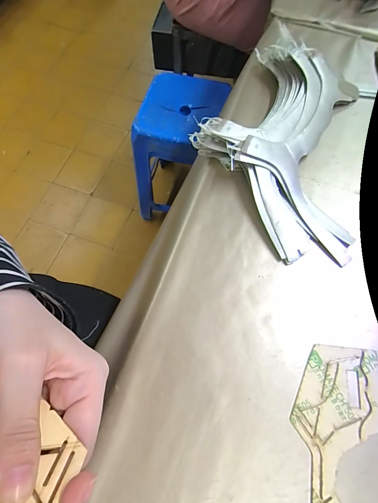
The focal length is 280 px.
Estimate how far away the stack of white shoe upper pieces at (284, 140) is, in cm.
37.9
